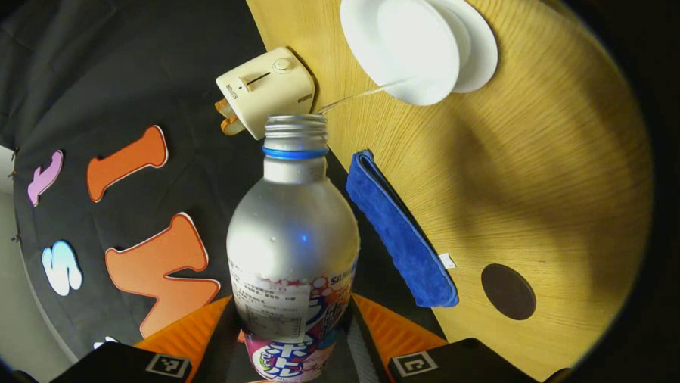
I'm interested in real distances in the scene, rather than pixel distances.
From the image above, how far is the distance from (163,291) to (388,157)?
0.66 m

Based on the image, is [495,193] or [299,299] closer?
[299,299]

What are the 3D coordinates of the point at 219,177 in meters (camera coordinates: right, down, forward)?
(-0.278, -0.039, 0.513)

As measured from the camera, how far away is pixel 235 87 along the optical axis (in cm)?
39.6

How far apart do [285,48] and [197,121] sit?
284 mm

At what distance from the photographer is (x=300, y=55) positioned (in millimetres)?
407

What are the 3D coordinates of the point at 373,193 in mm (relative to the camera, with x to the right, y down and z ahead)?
(65, 4, 465)

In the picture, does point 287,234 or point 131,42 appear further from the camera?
point 131,42

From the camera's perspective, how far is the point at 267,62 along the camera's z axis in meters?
0.41

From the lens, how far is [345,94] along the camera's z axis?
1.216 feet

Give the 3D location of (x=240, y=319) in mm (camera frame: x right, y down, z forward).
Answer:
(-52, 82, 109)

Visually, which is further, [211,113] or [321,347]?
[211,113]

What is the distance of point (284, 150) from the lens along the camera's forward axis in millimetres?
89

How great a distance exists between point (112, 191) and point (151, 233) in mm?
182

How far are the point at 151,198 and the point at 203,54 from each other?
44.9 centimetres

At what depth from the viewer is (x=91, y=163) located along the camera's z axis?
39.9cm

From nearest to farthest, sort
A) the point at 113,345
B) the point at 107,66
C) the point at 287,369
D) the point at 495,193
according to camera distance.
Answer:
the point at 113,345, the point at 287,369, the point at 495,193, the point at 107,66

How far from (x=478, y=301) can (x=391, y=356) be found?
0.36m

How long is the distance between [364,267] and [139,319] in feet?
2.22

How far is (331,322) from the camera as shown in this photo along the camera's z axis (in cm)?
10.5

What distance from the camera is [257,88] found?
0.41m

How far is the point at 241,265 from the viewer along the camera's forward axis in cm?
8.7

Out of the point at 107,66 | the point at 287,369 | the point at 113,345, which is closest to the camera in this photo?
the point at 113,345
